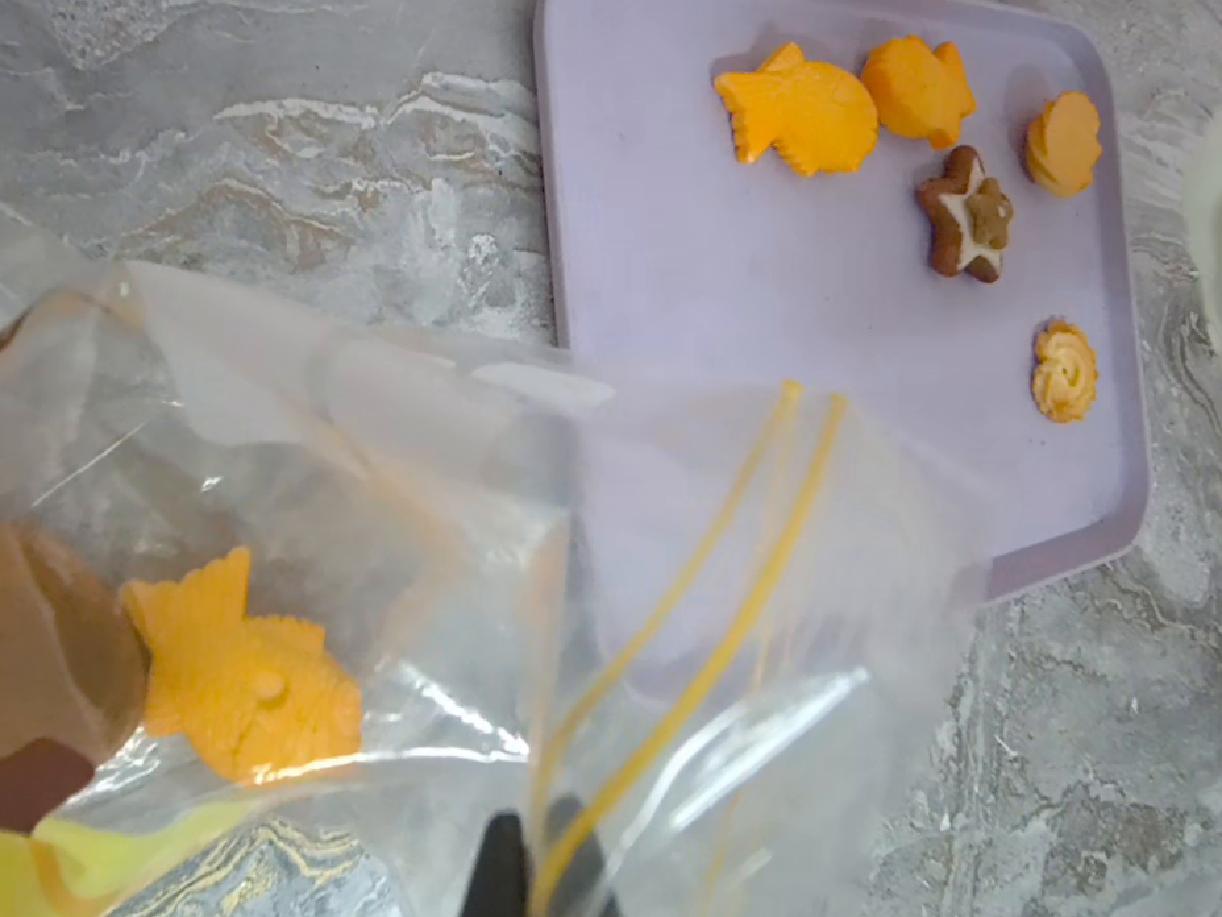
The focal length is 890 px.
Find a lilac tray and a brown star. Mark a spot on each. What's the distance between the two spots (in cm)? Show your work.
Lilac tray: pixel (723, 272), depth: about 29.2 cm
Brown star: pixel (969, 211), depth: about 33.8 cm
Difference across the image: about 10.7 cm
Depth difference = 33.8 - 29.2 = 4.6 cm
Straight-line distance = sqrt(difference across the image^2 + depth difference^2) = sqrt(10.7^2 + 4.6^2) = 11.6 cm
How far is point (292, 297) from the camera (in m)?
0.219
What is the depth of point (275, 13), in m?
0.222
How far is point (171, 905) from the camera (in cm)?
19.8
